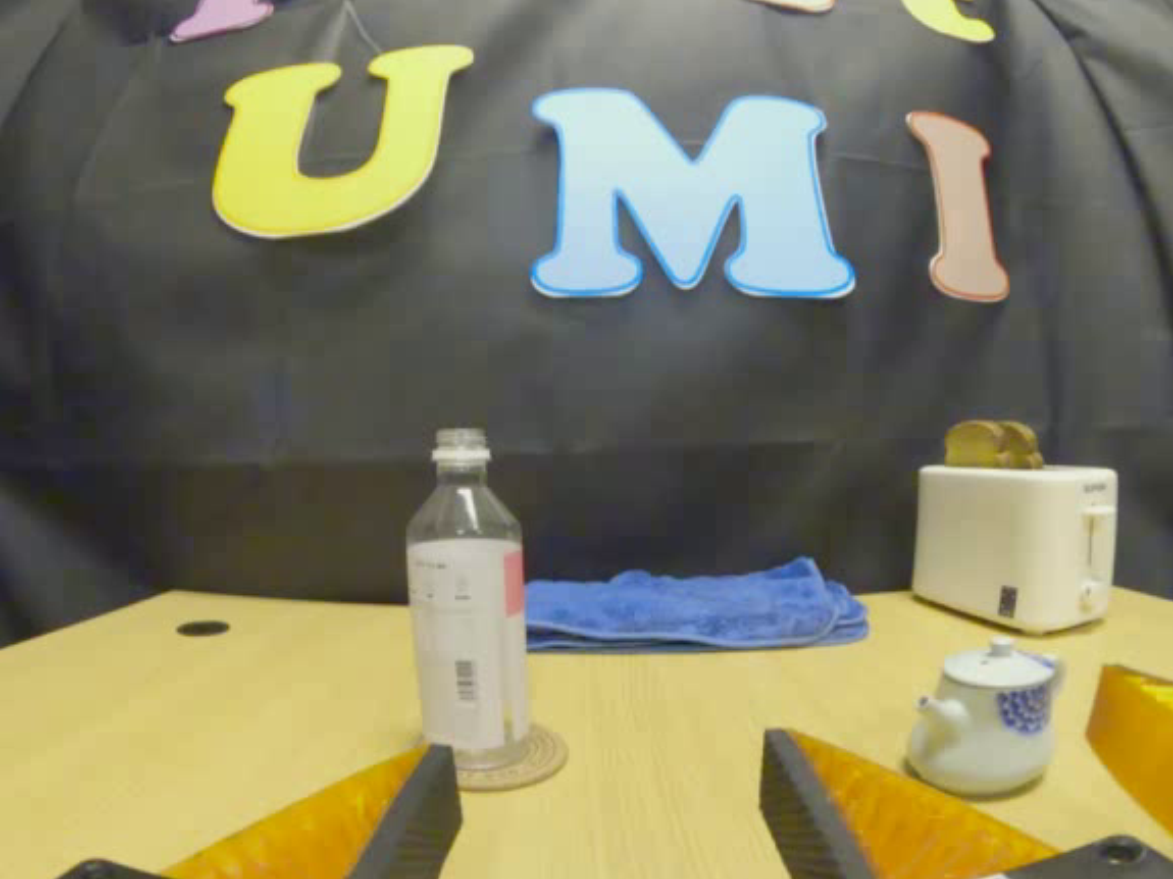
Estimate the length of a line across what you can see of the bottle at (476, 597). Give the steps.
Physical span ≈ 6.2 cm
Opposite edges: (411, 602), (523, 595)
Apparent span = √((523 - 411)² + (602 - 595)²) = 112 px
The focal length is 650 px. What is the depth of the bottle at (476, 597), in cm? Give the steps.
Depth = focal length × physical span / apparent span = 650 × 6.2 / 112 = 36.0 cm
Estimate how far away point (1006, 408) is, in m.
0.743
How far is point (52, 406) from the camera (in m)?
0.677
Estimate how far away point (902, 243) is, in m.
0.727
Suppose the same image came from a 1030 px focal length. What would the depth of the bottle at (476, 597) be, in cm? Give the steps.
Depth = focal length × physical span / apparent span = 1030 × 6.2 / 112 = 57.0 cm
